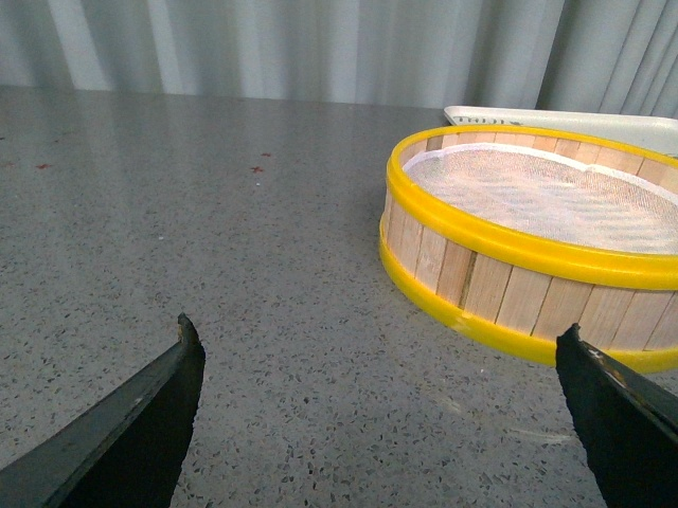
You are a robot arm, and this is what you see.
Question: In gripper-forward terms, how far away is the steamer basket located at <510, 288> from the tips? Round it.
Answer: about 9 centimeters

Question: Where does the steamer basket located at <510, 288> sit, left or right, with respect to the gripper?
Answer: right

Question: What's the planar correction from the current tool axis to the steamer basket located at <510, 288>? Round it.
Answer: right 7 centimeters / down 4 centimeters

